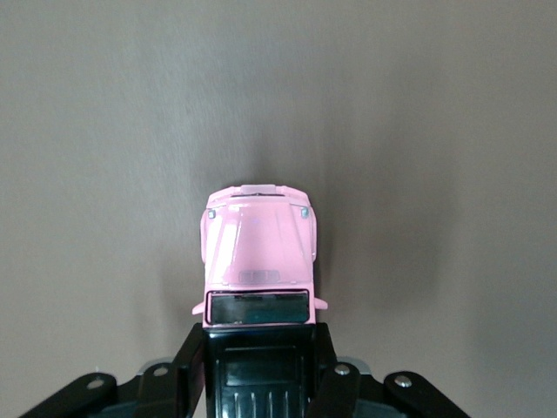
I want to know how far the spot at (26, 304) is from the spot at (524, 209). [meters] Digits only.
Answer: 0.256
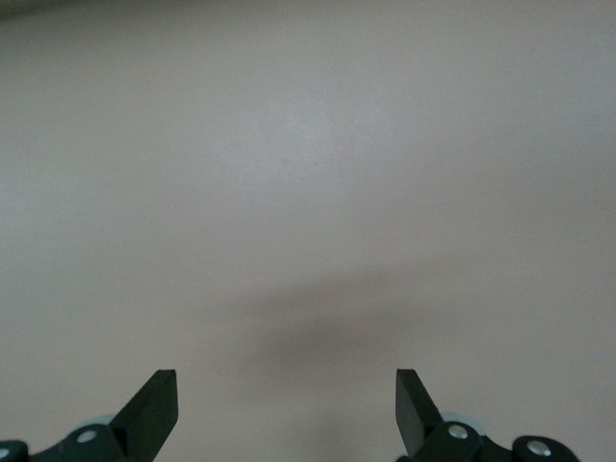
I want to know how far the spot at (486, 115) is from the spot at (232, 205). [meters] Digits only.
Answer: 0.410
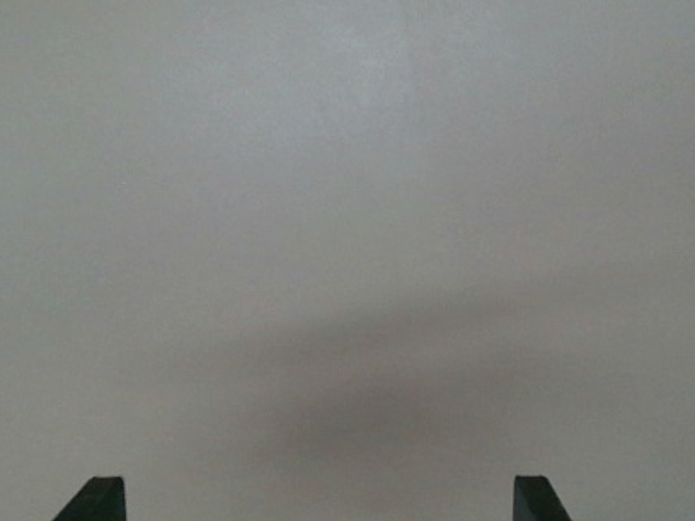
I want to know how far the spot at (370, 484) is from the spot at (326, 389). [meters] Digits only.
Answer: 0.100
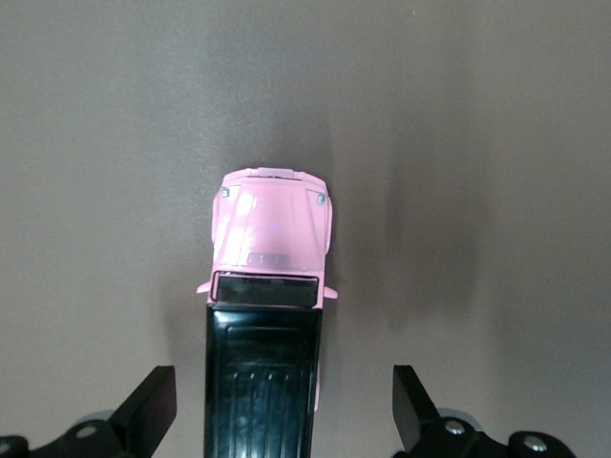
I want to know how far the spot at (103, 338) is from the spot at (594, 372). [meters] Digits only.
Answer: 0.257
